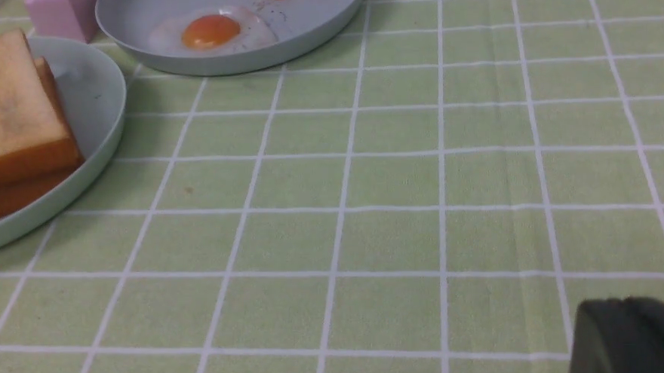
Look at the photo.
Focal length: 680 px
<question>Depth reading at the spot at (656, 158)?</question>
<answer>0.326 metres</answer>
<question>how far apart the spot at (29, 203) and the spot at (109, 244)</question>
<answer>0.051 metres</answer>
<question>Find the distance between the spot at (181, 13) and the spot at (656, 158).</question>
<answer>0.322 metres</answer>
<question>Camera-to-spot at (350, 342) range?</question>
<answer>0.276 metres</answer>
<question>How far from the spot at (350, 342) is the spot at (564, 235)?</question>
<answer>0.106 metres</answer>
<question>Does the spot at (564, 235) lie beyond 0.2 metres of the camera?</question>
<answer>yep</answer>
